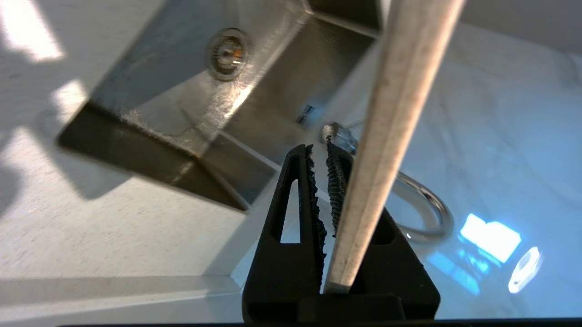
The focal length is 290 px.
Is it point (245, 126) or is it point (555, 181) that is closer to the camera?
point (555, 181)

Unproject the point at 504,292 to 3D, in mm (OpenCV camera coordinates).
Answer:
(348, 209, 472)

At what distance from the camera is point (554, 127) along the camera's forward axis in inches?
19.59

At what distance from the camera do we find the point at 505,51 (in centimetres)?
56.6

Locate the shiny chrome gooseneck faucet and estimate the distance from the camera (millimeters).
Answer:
(437, 204), 542 millimeters

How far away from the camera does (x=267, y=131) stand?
28.06 inches

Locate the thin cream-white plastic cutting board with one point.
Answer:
(400,104)

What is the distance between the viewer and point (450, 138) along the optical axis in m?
0.562

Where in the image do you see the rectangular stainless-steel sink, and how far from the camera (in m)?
(191, 104), 0.641 m

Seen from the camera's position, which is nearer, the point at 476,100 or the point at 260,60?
the point at 476,100

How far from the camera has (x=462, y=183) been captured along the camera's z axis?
1.769 ft

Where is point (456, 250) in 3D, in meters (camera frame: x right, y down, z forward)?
(0.288, 0.151, 0.508)

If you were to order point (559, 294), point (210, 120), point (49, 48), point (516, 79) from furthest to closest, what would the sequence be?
point (210, 120) > point (516, 79) > point (559, 294) > point (49, 48)

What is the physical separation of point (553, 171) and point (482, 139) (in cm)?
11.6

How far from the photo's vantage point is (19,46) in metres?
0.237

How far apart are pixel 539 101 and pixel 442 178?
0.705ft

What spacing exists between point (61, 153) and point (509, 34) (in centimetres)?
76.8

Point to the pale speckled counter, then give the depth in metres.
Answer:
(91, 227), 0.366 metres

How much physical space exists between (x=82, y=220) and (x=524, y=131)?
2.290 feet

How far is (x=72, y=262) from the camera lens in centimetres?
36.9

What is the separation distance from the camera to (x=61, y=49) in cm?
25.8
